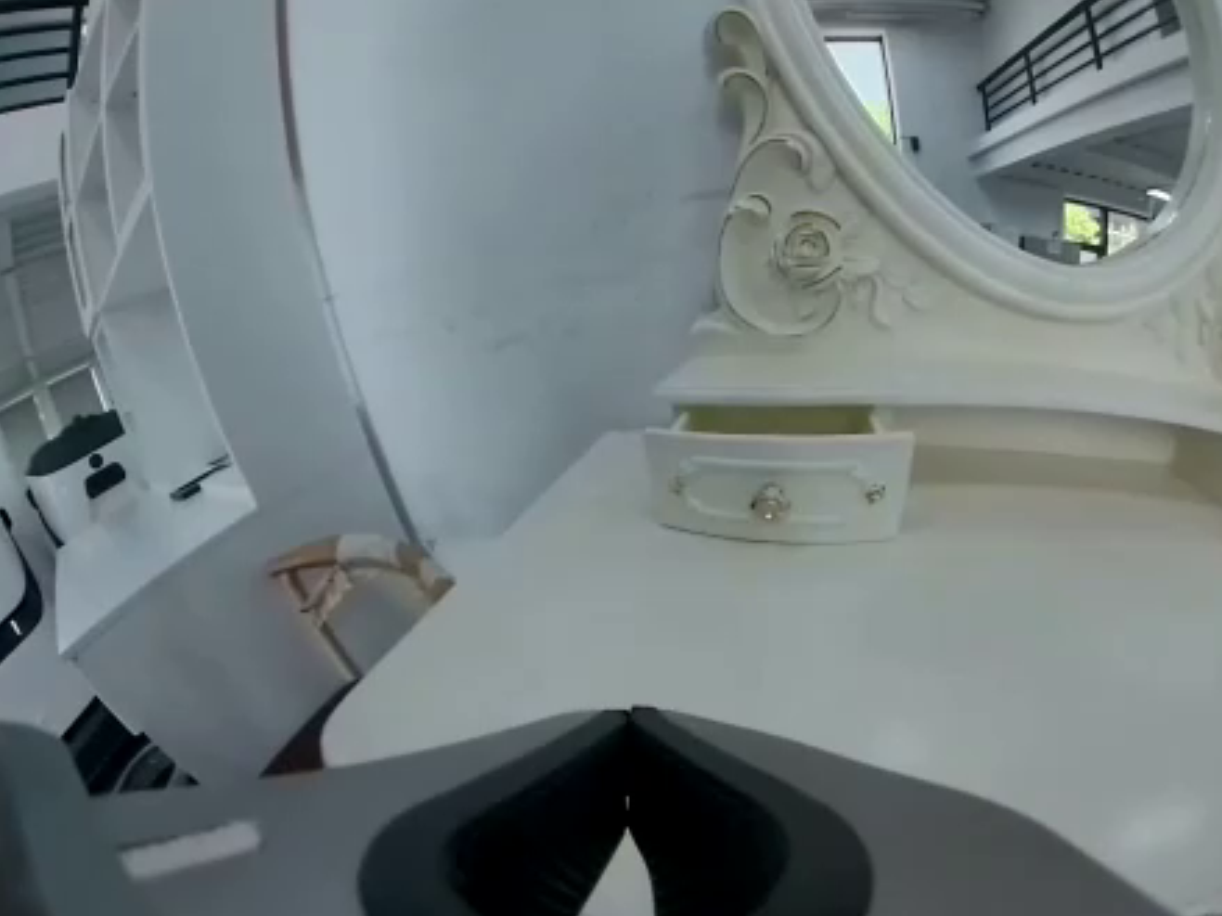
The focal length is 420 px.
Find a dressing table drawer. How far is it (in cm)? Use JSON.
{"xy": [766, 477], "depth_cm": 26.9}
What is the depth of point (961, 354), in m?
0.341
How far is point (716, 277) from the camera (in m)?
0.386
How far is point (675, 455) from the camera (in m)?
0.294
